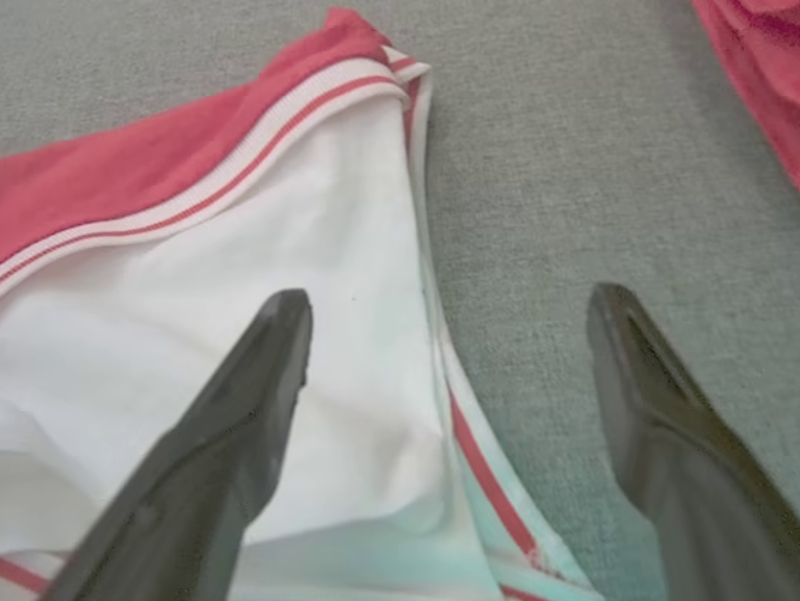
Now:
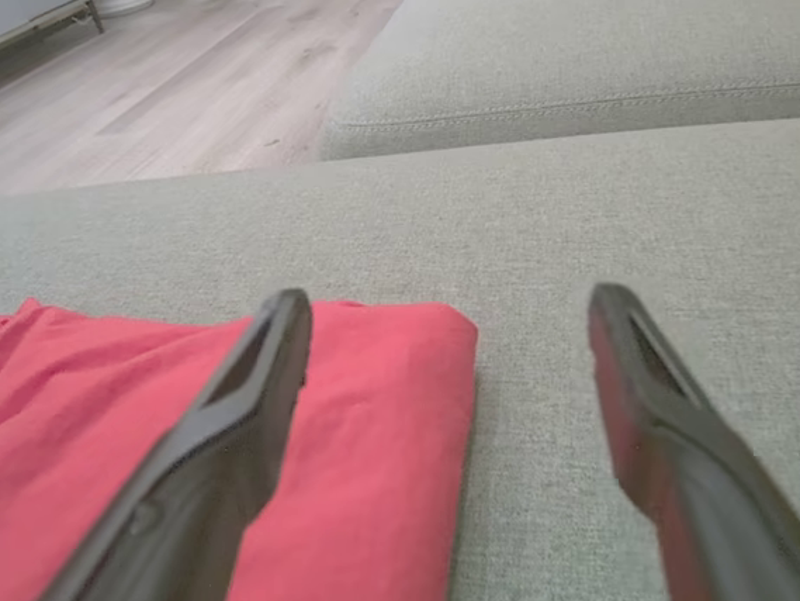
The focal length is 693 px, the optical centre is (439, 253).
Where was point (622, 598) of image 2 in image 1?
hidden
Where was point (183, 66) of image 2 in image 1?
out of view
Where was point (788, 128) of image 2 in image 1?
out of view
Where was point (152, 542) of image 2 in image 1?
on the gripper
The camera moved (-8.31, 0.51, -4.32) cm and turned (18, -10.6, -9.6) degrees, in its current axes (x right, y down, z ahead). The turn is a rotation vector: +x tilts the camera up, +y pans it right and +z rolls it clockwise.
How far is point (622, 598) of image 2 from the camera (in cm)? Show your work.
Same point in image 1: hidden, so can't triangulate
Estimated depth ≈ 18.1 cm
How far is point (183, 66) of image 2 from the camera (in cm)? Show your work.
Same point in image 1: out of view, so can't triangulate
Estimated depth ≈ 218.9 cm
